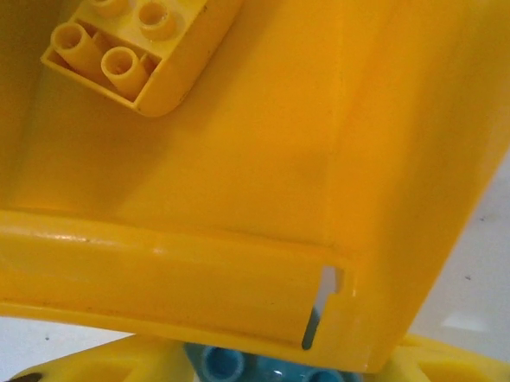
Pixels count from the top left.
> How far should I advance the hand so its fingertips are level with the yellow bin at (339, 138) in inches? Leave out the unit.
1.3
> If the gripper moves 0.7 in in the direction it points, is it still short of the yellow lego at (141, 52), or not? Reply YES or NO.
YES
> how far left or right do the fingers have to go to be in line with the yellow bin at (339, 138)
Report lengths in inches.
right 0.7
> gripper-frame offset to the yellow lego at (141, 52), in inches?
left 1.5, up 2.8, forward 1.3
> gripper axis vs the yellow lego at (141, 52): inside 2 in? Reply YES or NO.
NO
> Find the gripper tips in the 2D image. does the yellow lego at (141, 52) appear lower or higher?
higher
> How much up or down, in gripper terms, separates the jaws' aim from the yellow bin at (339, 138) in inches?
up 1.9
